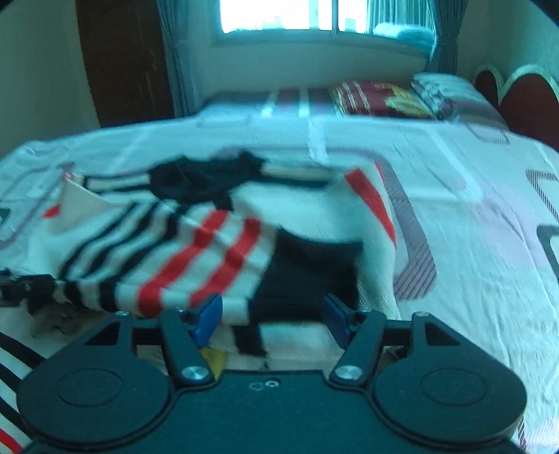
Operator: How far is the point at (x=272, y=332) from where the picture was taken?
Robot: 16.1cm
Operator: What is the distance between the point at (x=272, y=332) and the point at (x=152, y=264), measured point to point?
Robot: 11.0cm
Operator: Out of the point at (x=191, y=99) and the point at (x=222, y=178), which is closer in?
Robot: The point at (x=222, y=178)
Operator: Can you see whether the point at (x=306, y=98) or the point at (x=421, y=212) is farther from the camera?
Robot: The point at (x=306, y=98)
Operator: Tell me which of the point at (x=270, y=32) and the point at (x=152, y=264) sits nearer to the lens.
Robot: The point at (x=152, y=264)
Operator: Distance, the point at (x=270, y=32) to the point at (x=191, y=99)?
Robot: 73.7cm
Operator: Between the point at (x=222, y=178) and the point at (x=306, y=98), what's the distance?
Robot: 144.3cm
